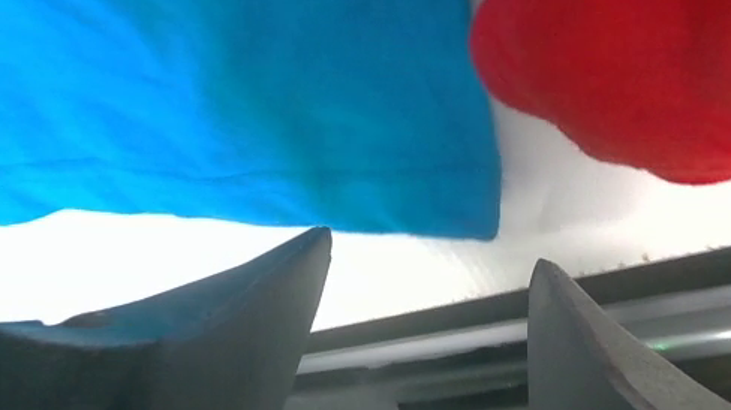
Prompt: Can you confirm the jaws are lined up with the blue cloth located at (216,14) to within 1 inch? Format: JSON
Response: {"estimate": false}

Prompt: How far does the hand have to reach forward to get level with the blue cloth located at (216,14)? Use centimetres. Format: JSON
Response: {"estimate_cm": 3.4}

